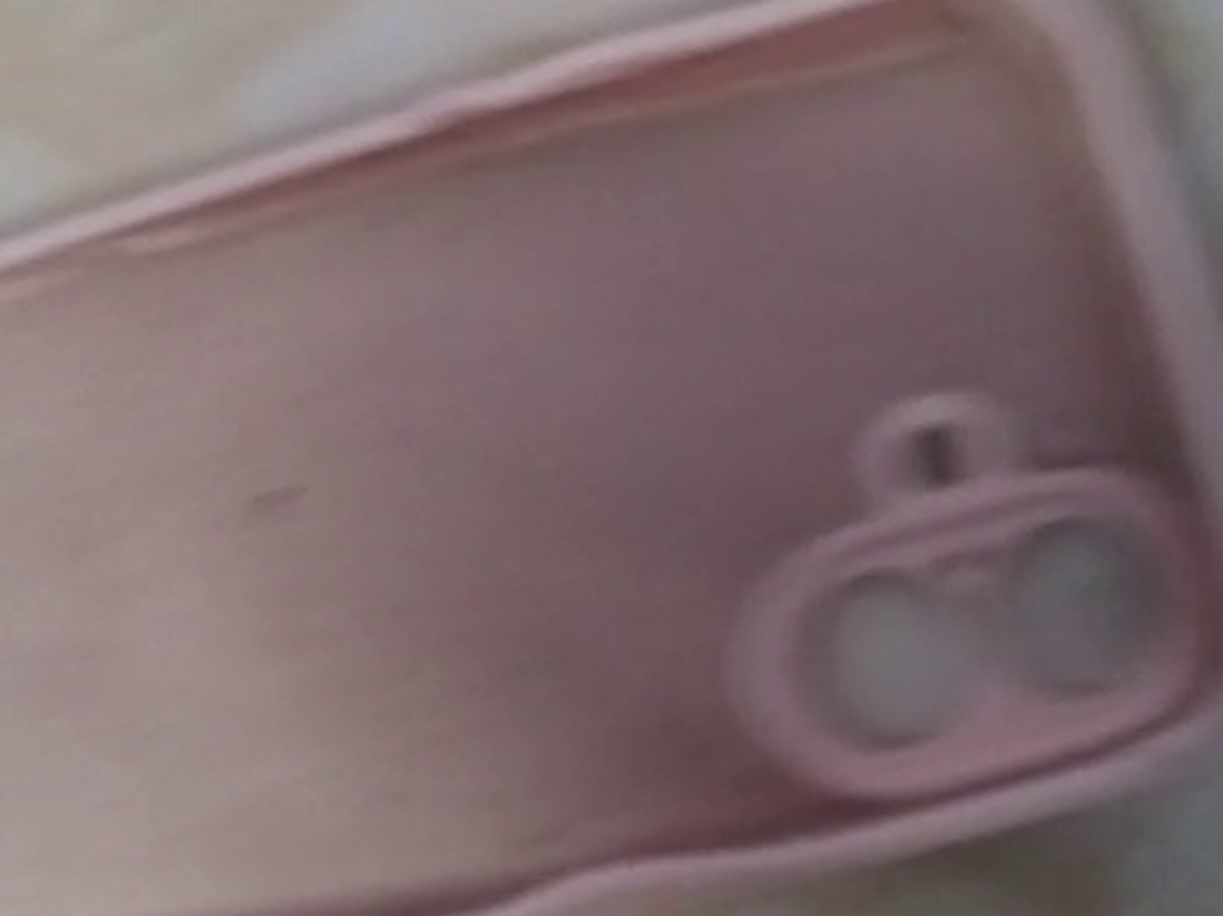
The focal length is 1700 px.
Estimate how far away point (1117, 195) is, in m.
0.153
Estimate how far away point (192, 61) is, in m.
0.179
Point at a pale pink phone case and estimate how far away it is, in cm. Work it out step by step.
Pixel: (339, 549)
Opposite edges: (361, 126), (570, 911)
Size in pixels = sqrt((570 - 361)^2 + (911 - 126)^2) = 812 px
Actual size ≈ 7.9 cm
Depth = focal length * actual size / size in pixels = 1700 * 7.9 / 812 = 16.5 cm
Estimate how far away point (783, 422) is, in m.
0.156
